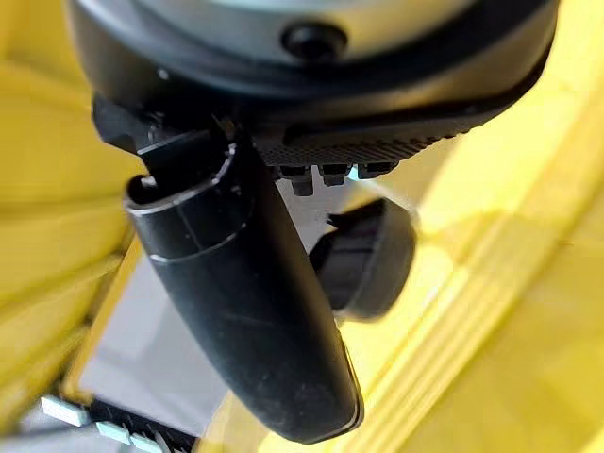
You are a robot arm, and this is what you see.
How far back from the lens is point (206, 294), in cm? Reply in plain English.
It's 6.3 centimeters away.
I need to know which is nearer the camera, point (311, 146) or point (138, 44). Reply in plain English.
Point (138, 44) is nearer.
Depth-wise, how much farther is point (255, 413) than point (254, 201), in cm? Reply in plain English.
The gap is 2.2 centimeters.
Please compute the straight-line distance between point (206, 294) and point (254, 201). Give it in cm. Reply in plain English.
It comes to 2.4 centimeters.
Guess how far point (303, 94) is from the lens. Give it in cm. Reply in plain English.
5.1 centimeters or so.
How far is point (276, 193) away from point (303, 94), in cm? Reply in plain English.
That's roughly 2.3 centimeters.
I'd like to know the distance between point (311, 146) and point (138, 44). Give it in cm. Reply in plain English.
About 3.8 centimeters apart.
